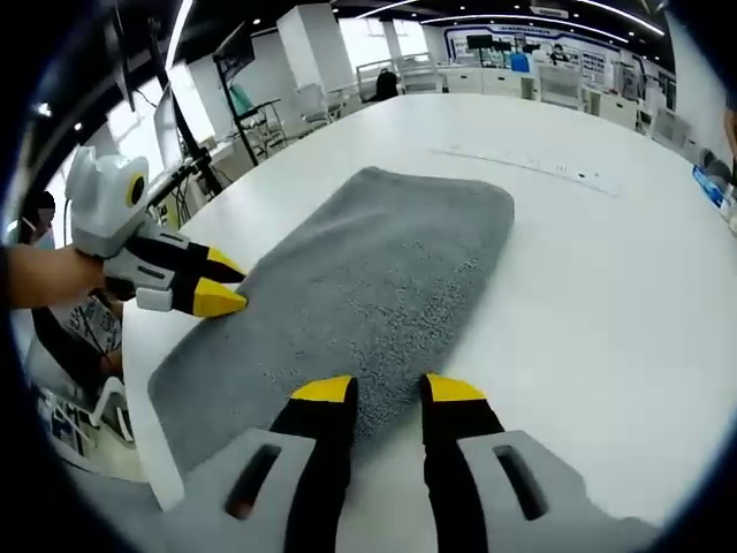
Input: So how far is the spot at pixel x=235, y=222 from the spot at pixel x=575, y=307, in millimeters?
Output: 435 millimeters
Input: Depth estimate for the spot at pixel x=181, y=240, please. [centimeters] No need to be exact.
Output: 17 centimeters
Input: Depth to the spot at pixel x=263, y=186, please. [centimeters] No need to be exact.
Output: 42 centimeters
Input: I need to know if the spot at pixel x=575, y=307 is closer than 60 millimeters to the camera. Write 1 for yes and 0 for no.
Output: 0
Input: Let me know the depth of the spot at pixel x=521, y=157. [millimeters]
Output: 284 millimeters
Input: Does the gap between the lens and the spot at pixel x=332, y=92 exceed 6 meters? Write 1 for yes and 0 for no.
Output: 0
